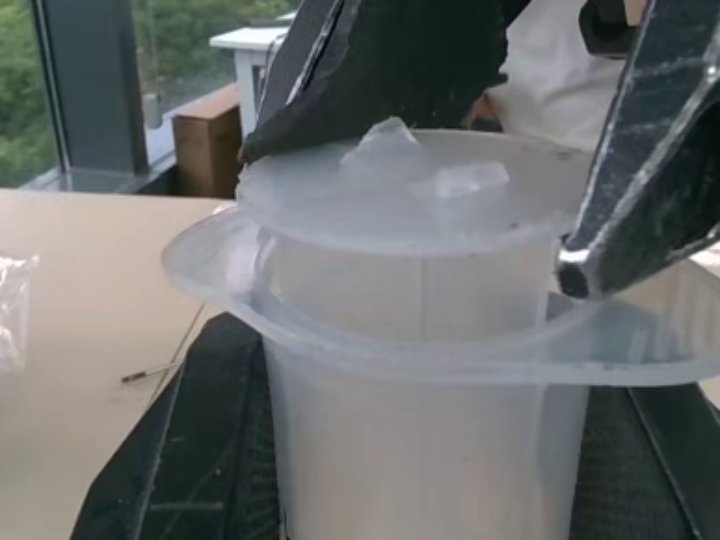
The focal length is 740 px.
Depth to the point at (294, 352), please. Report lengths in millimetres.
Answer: 75 mm
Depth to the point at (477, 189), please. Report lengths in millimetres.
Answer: 74 mm
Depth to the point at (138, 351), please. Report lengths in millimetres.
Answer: 406 mm
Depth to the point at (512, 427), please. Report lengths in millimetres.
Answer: 73 mm
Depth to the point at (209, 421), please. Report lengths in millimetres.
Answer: 72 mm
